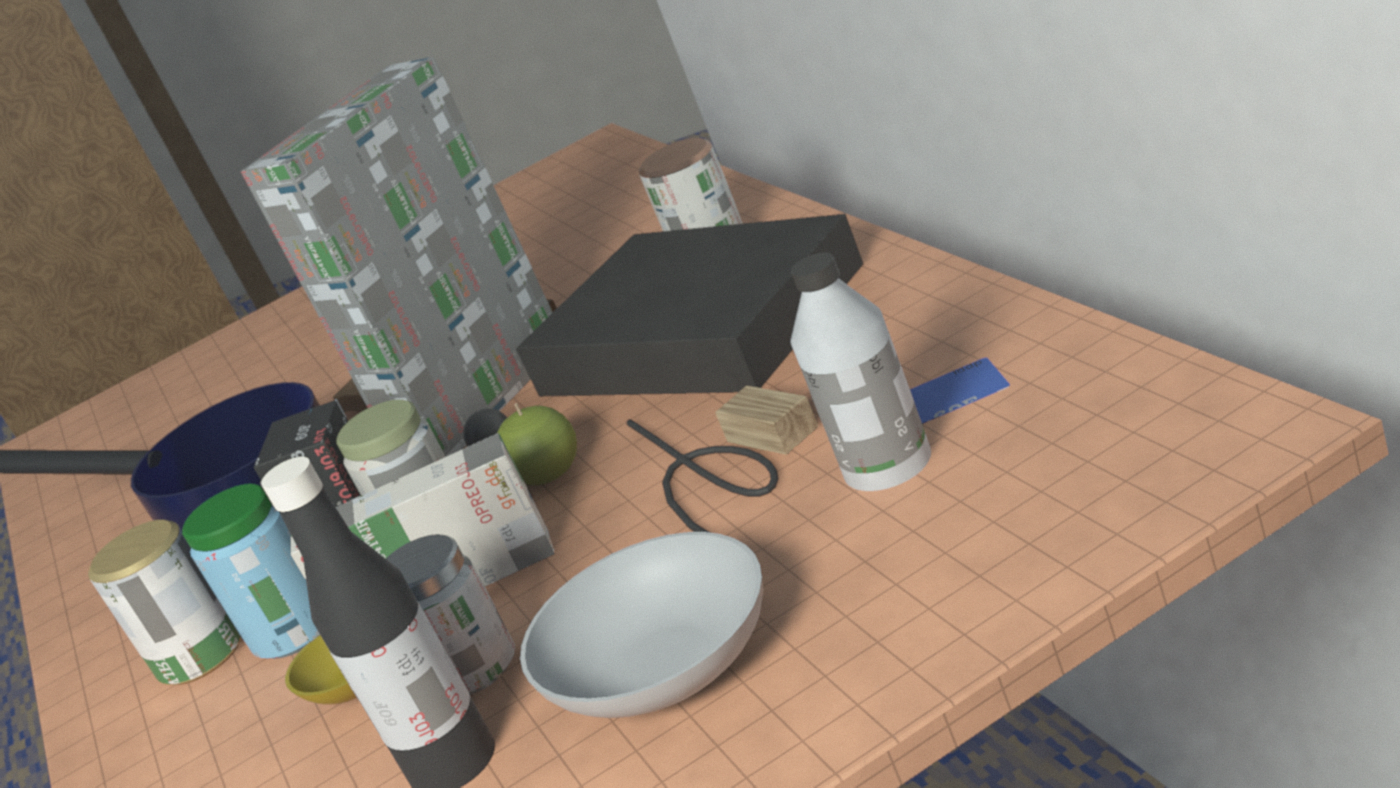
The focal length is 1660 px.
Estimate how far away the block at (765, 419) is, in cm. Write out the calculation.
Real span ≈ 4.5 cm
Edges: (760, 448), (772, 390)
Apparent span = √((772 - 760)² + (448 - 390)²) = 59 px
Distance from the camera = focal length × real span / apparent span = 1660 × 4.5 / 59 = 126.6 cm
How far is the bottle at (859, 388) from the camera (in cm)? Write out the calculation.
Real span ≈ 17.2 cm
Edges: (808, 256), (897, 484)
Apparent span = √((897 - 808)² + (484 - 256)²) = 245 px
Distance from the camera = focal length × real span / apparent span = 1660 × 17.2 / 245 = 116.5 cm
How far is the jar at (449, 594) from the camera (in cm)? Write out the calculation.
Real span ≈ 10.8 cm
Edges: (416, 539), (499, 676)
Apparent span = √((499 - 416)² + (676 - 539)²) = 160 px
Distance from the camera = focal length × real span / apparent span = 1660 × 10.8 / 160 = 112.0 cm
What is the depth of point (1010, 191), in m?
1.544
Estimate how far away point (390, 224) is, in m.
1.391
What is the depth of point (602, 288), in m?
1.508
